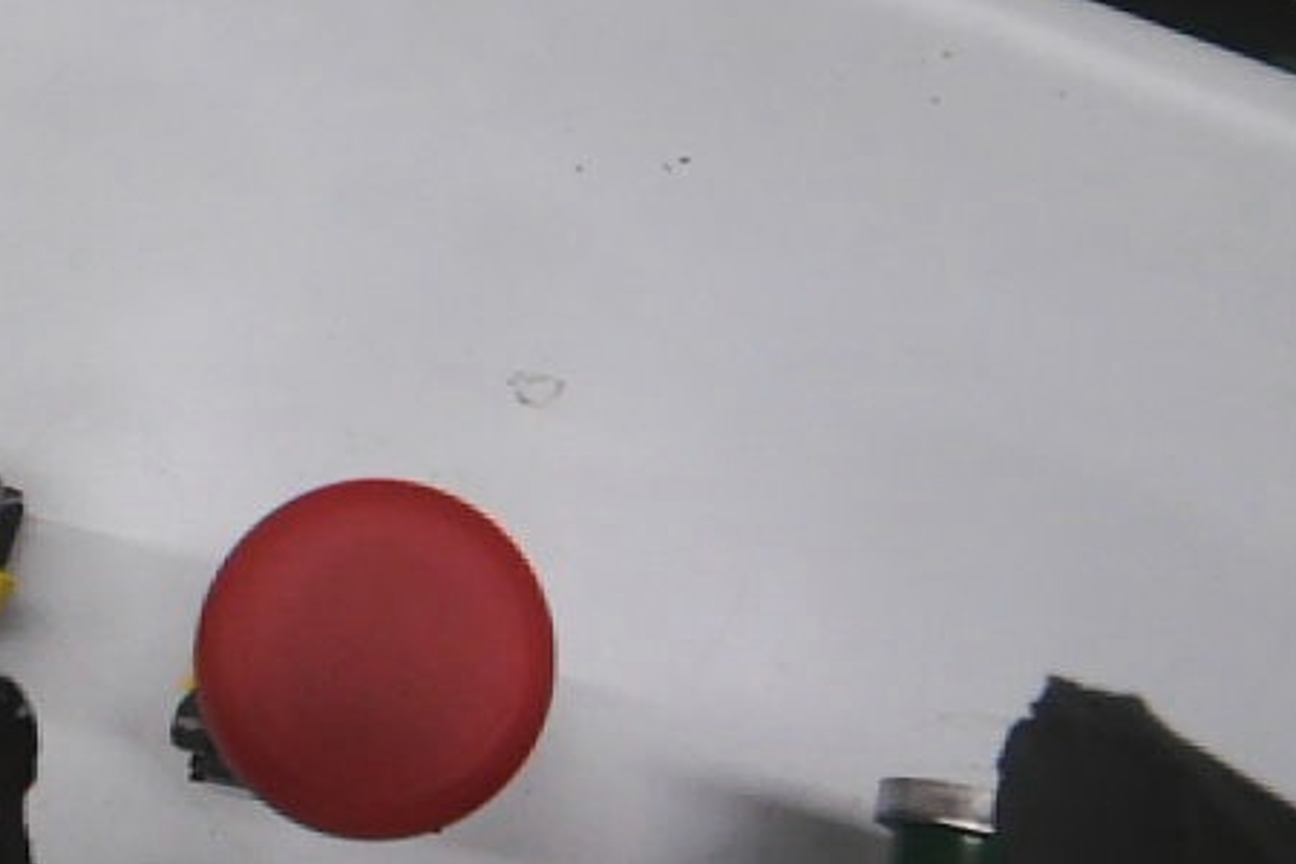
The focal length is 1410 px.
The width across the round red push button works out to 3.9 cm.
